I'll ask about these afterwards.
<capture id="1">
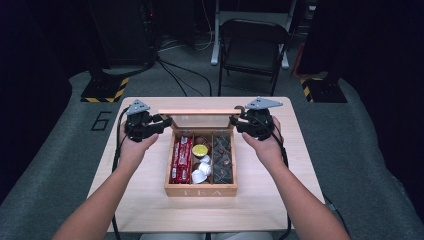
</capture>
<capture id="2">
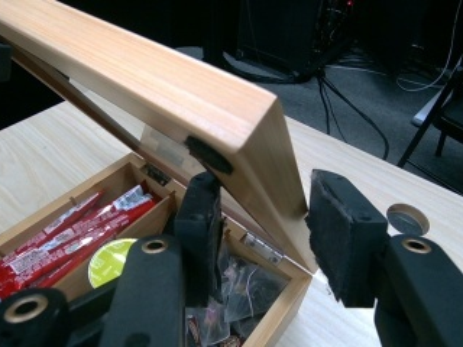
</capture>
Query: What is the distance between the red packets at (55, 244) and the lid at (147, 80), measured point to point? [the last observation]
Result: 248 mm
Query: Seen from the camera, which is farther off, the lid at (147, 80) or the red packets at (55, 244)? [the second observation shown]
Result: The red packets
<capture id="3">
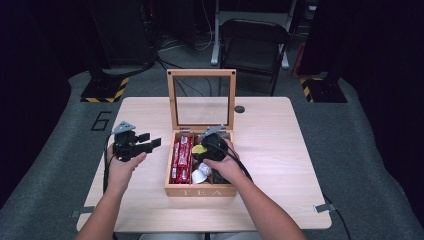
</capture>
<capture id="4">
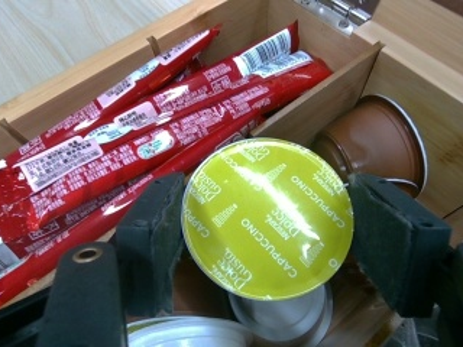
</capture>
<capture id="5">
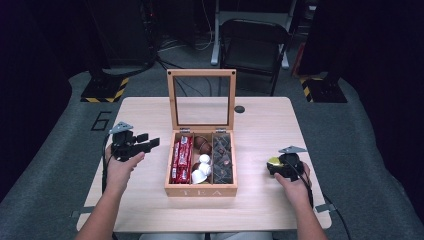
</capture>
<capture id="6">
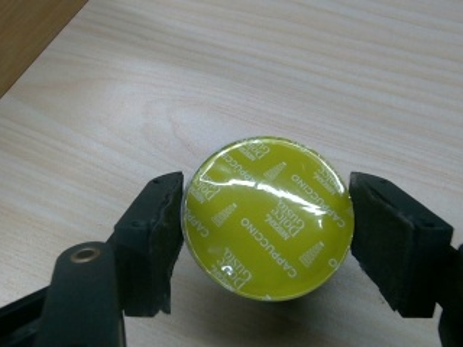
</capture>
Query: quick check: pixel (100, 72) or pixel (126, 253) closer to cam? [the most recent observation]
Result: Pixel (126, 253)
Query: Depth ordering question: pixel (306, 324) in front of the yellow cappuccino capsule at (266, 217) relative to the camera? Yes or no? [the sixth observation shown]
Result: No
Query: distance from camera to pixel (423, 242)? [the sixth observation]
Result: 63 mm
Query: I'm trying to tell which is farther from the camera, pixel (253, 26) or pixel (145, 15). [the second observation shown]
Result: Pixel (253, 26)
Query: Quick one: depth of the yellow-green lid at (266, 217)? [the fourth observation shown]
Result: 80 mm
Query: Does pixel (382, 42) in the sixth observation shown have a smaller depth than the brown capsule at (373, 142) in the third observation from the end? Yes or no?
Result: No
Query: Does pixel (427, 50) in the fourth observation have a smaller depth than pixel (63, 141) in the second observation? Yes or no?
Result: Yes
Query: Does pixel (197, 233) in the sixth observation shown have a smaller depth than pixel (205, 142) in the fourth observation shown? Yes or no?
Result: Yes
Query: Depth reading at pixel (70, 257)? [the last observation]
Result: 62 mm
